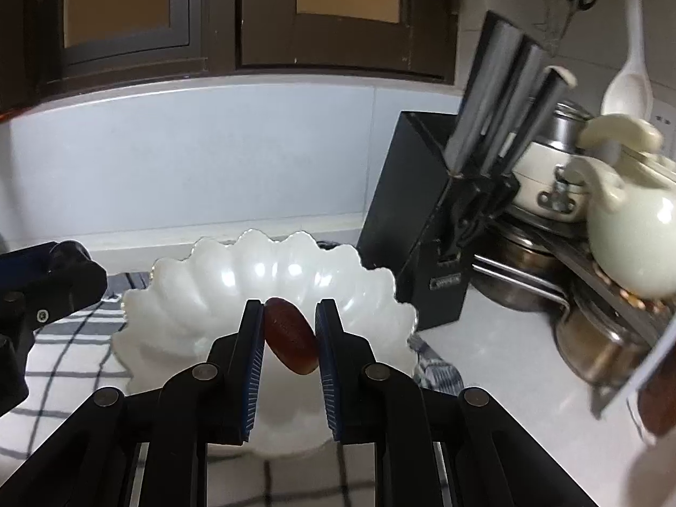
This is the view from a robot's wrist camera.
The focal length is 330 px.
Question: Suppose a sound pulse were emitted from the camera. Which would it hit sooner, the oblong dark red fruit near (x=289, y=336) or the knife block near (x=408, y=224)?
Answer: the oblong dark red fruit

Question: Which wording, farther from or closer to, turns 'the oblong dark red fruit near (x=289, y=336) is ___ the lens than the knife block near (x=408, y=224)' into a correct statement?
Answer: closer to

Question: After releasing the oblong dark red fruit near (x=289, y=336), which way in the camera image should the wrist move to get to the knife block near (x=408, y=224), left or right?
Answer: right

Question: In a mirrored copy of this image, which would be further left, the knife block near (x=408, y=224) or the oblong dark red fruit near (x=289, y=336)?
Answer: the knife block

